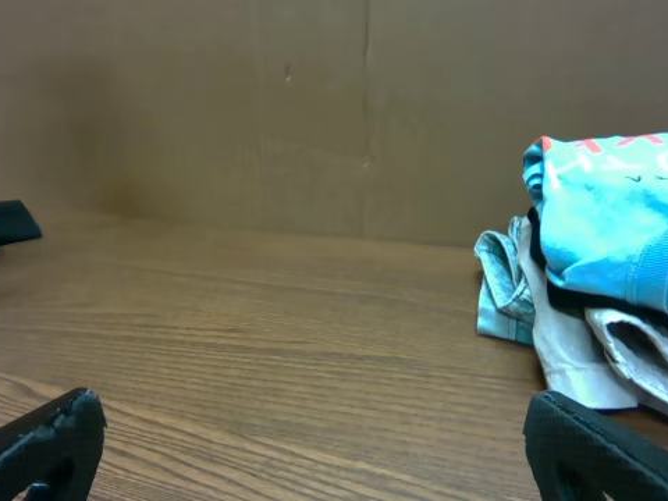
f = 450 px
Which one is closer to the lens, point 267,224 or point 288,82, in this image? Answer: point 288,82
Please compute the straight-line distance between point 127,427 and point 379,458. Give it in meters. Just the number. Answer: 0.19
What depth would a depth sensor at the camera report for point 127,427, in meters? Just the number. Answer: 0.33
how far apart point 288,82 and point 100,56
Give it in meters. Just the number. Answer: 0.28
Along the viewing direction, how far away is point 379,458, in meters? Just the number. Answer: 0.31
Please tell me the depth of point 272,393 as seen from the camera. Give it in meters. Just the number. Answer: 0.37
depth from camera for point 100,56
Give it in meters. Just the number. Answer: 0.62
